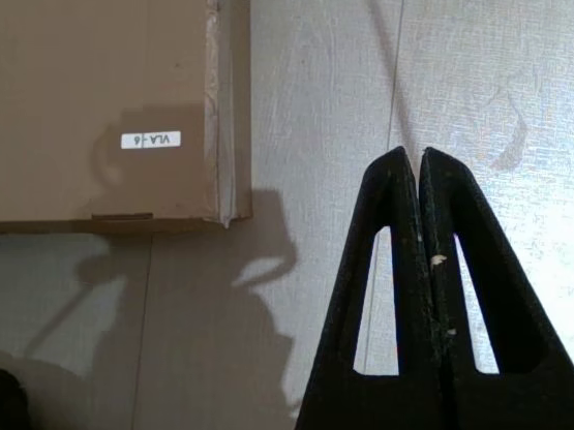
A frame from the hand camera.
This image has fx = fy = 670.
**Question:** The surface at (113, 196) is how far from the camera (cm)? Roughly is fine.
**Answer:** Approximately 48 centimeters.

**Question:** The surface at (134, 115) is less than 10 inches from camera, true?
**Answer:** No.

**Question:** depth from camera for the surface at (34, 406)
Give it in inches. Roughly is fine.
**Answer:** 25 inches, roughly.

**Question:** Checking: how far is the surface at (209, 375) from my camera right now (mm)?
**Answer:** Its depth is about 631 millimeters.

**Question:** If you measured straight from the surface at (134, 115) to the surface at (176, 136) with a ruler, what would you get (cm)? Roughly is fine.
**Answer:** Best guess: 3 centimeters.

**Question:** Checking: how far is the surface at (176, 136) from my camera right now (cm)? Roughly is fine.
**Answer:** The camera is 47 centimeters from the surface at (176, 136).

